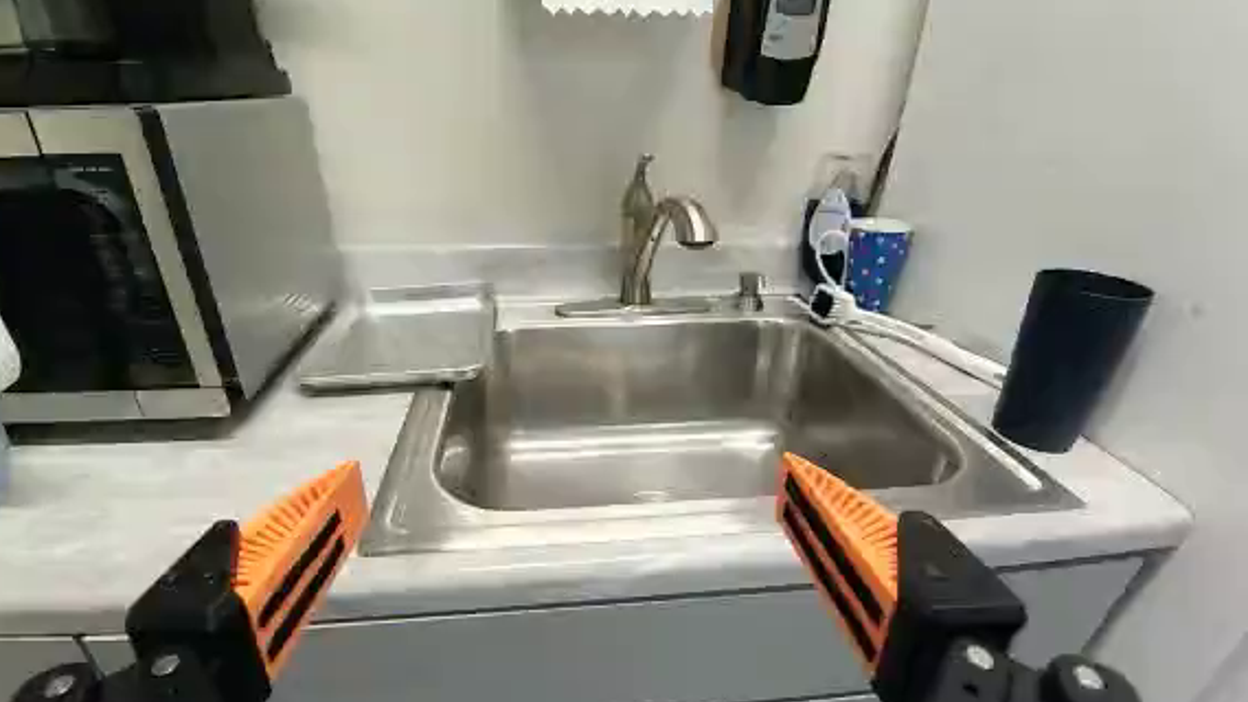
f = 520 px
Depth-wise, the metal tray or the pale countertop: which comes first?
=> pale countertop
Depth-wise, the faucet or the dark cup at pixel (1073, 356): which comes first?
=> dark cup
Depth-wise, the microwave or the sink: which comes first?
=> microwave
